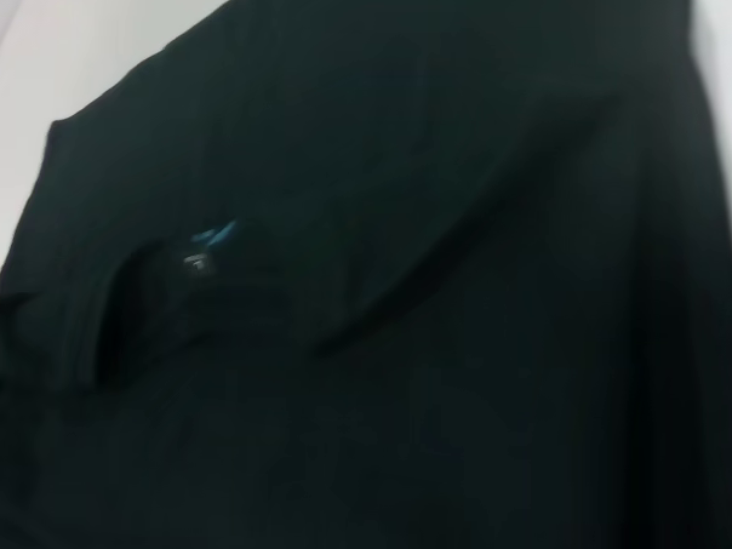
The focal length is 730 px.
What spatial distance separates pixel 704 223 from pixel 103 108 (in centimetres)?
50.7

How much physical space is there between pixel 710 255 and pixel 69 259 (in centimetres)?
42.2

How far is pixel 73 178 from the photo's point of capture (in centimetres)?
57.2

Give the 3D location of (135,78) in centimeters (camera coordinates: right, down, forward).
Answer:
(-18.0, -15.3, 57.9)

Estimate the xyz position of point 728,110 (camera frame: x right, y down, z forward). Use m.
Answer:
(0.109, -0.049, 0.221)

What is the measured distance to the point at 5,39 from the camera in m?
0.983

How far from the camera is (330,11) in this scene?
41.9cm

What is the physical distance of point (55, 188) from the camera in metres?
0.586

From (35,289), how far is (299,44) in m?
0.258

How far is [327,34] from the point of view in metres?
0.412

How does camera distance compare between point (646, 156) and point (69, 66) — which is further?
point (69, 66)

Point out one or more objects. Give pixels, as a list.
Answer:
- label [212, 235]

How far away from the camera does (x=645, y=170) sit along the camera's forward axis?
235mm

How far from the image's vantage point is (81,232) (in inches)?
20.32

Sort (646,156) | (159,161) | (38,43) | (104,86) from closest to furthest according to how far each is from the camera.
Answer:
(646,156), (159,161), (104,86), (38,43)

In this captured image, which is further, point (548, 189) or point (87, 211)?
point (87, 211)

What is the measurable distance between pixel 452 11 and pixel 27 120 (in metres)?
0.535

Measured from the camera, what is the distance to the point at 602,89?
25.9cm
